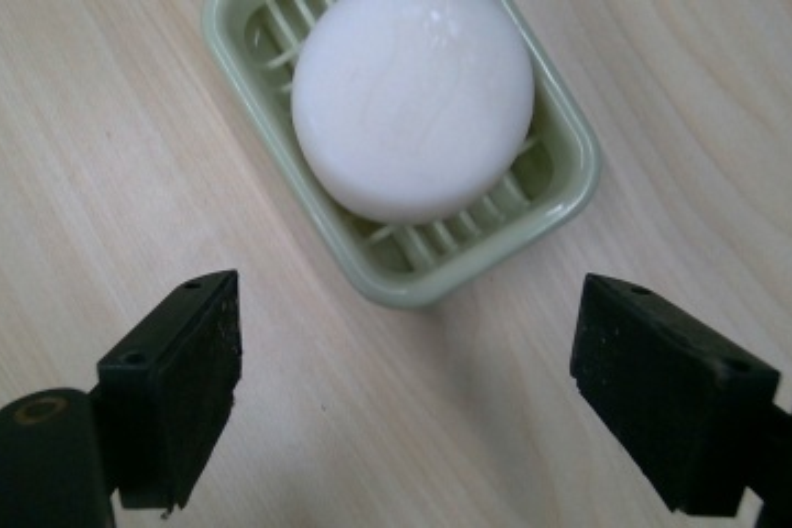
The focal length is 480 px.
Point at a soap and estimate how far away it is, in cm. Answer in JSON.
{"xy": [414, 73], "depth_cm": 12.4}
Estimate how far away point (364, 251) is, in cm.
14.7
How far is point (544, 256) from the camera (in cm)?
17.3
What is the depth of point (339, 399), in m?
0.178
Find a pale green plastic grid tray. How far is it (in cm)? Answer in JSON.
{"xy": [265, 27], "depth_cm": 16.2}
